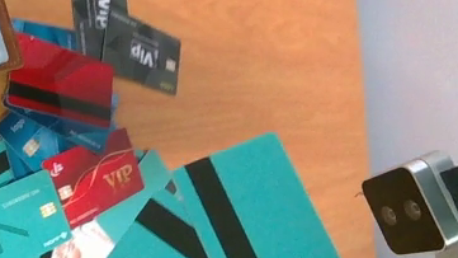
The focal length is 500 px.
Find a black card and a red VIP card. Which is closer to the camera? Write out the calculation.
Black card: at (142, 55), depth ~ 42.6 cm
Red VIP card: at (91, 182), depth ~ 37.5 cm
Depths: 37.5 < 42.6
Closer: red VIP card
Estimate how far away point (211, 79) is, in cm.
48.5
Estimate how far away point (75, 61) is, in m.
0.377
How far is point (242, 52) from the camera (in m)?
0.522
